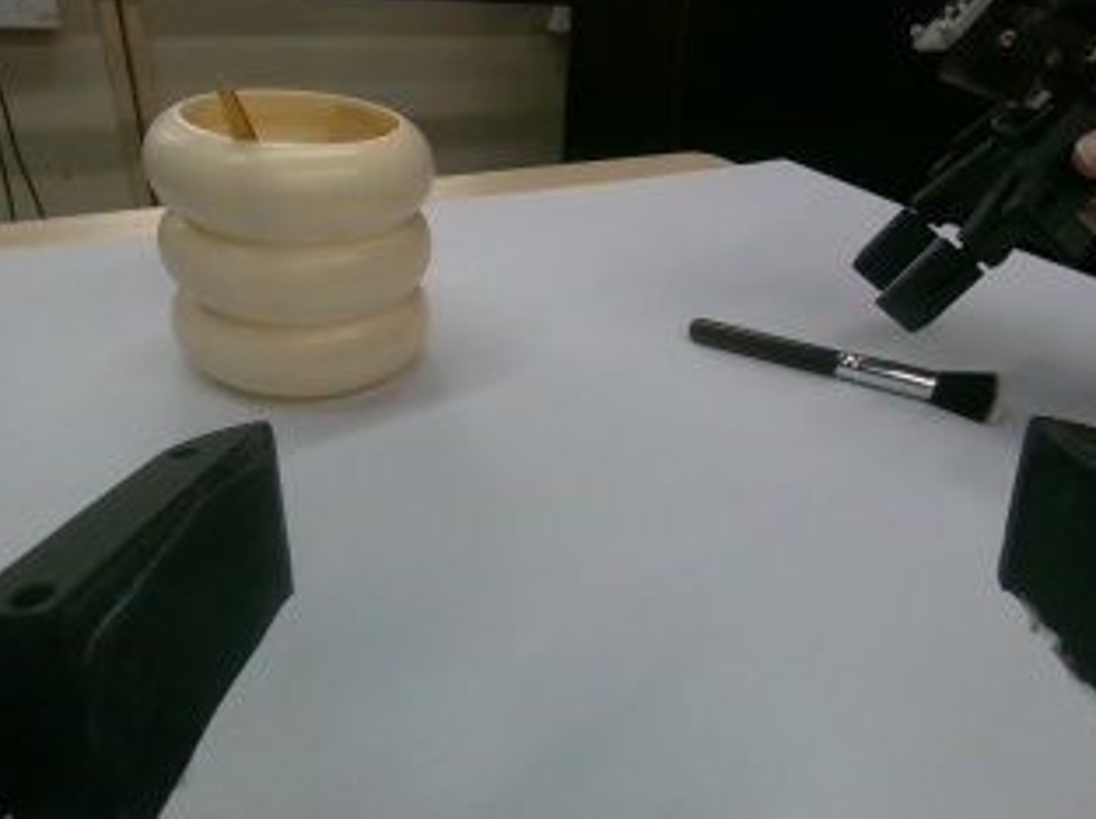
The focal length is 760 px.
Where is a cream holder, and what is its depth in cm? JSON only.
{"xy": [295, 239], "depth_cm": 25.9}
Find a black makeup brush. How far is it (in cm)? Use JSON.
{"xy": [957, 390], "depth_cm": 35.2}
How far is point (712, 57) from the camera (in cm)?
146.9
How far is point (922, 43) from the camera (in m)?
0.327
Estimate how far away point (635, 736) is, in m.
0.196
